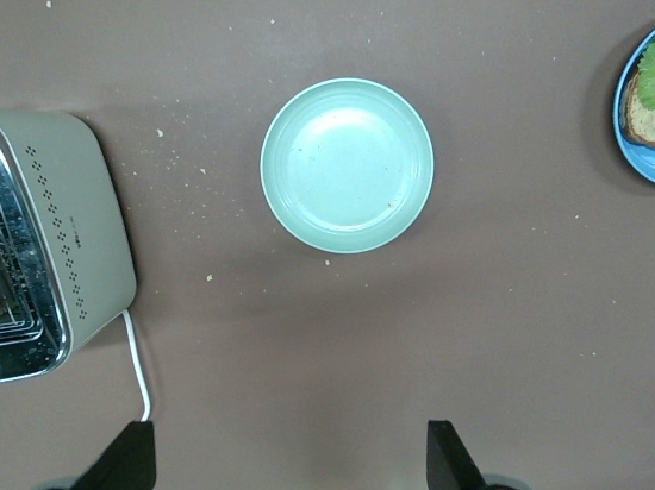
Query: Tell me how far into the scene the toaster sits, measured from the camera. Give it in centimeters. Return JSON.
Result: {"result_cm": 45.2}
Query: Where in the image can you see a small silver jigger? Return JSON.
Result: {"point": null}
